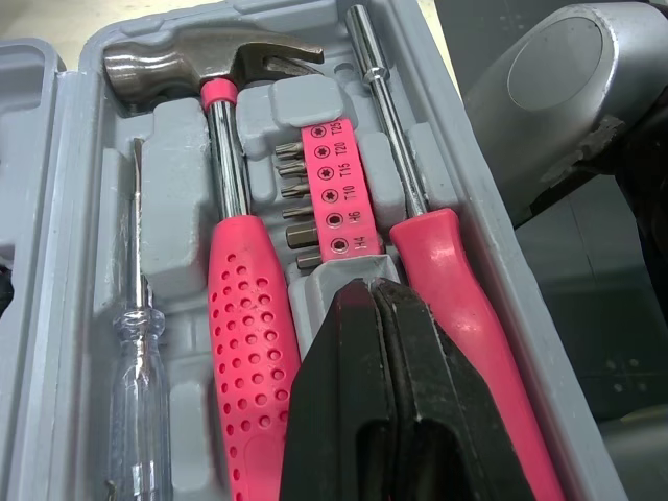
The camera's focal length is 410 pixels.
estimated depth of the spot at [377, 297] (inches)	3
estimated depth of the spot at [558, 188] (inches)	11
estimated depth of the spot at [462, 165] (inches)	5
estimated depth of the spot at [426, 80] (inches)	5
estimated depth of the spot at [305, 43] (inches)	6
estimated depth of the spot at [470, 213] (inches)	4
